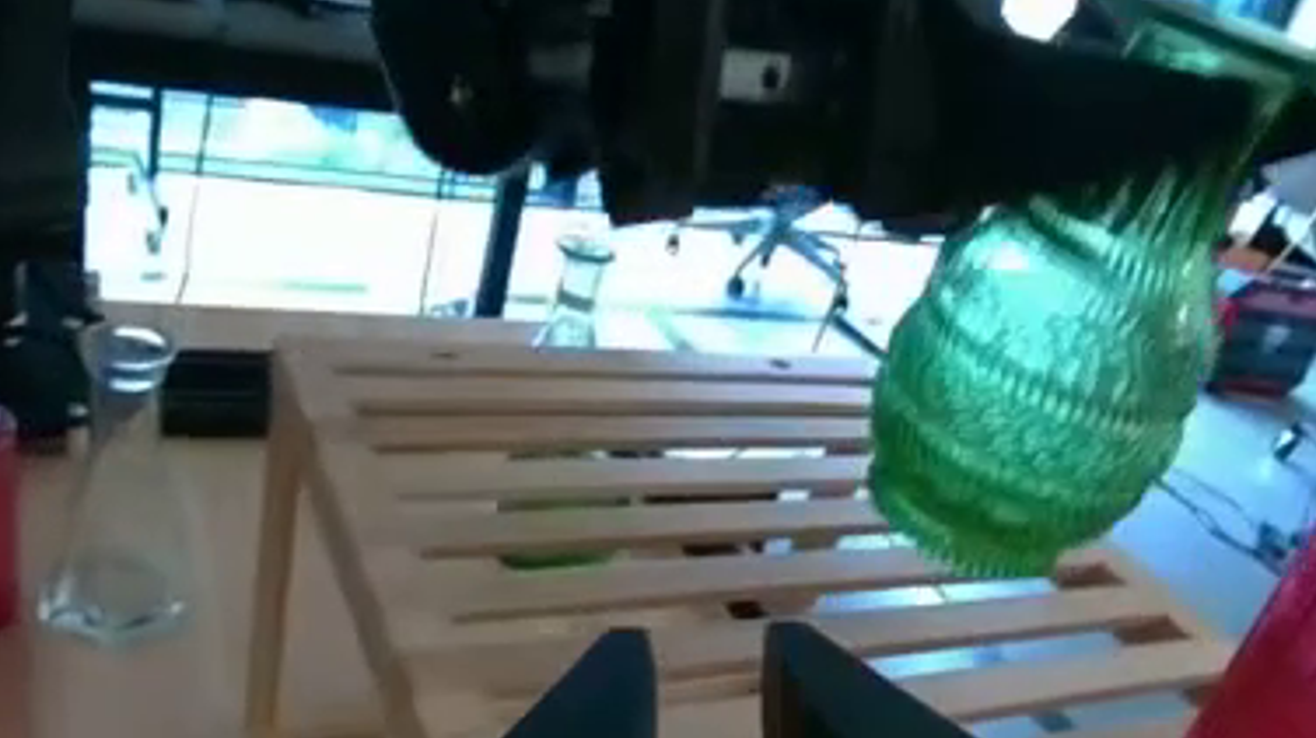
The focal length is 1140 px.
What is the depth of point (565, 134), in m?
0.357
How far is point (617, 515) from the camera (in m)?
0.325
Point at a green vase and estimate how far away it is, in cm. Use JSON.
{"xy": [1044, 372], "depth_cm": 26.1}
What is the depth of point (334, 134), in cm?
338.0
